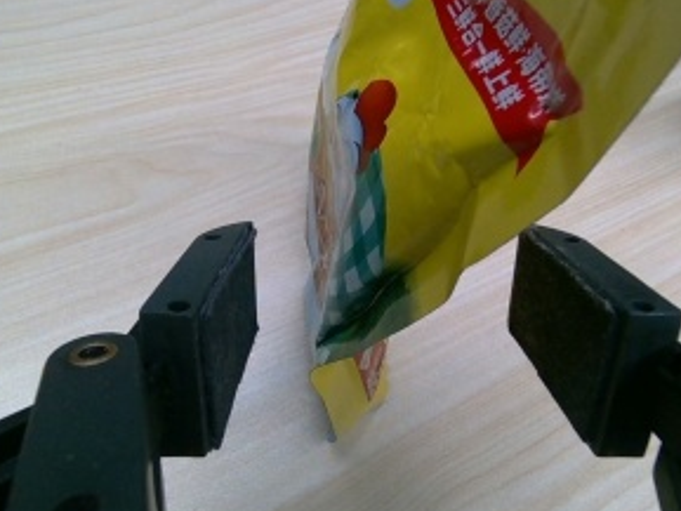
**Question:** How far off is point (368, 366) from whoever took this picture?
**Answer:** 13.1 centimeters

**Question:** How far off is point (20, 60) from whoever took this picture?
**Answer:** 24.4 centimeters

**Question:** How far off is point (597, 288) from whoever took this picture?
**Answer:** 7.9 centimeters

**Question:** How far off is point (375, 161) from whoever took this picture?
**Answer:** 8.6 centimeters

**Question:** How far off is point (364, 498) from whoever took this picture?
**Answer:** 14.2 centimeters

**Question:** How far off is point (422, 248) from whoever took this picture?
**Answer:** 8.3 centimeters

